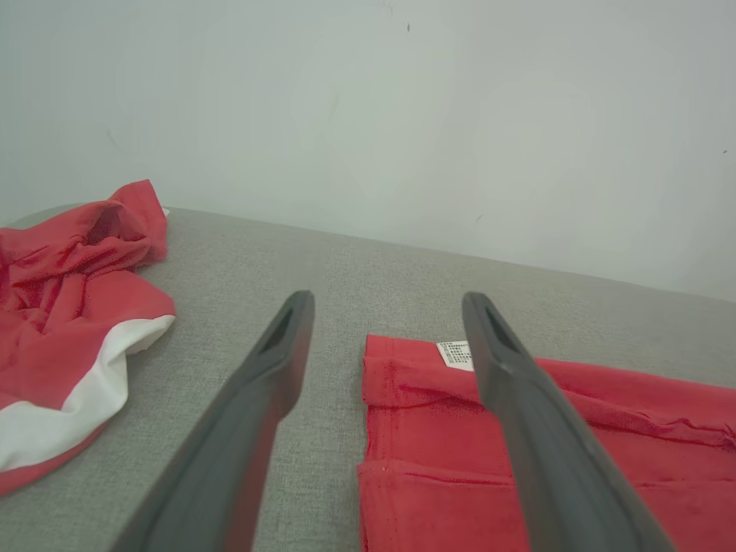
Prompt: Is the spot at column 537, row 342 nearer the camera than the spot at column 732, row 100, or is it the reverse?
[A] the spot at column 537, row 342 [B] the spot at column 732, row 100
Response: [A]

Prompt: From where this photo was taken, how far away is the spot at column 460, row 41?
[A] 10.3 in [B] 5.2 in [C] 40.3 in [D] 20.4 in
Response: [D]

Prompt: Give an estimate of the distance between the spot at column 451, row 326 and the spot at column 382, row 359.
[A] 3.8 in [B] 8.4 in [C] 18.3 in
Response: [A]

